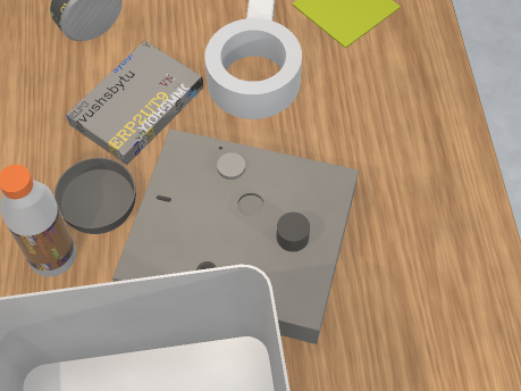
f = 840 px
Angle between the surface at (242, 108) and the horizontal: 90 deg
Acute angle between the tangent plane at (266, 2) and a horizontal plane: 1 deg
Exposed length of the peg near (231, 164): 0.6 cm
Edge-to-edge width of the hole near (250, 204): 2.8 cm
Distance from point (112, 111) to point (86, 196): 10.6 cm
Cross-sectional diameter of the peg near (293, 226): 3.3 cm
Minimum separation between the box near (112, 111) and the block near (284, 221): 2.6 cm
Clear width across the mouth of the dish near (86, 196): 8.7 cm
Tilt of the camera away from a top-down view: 30 deg
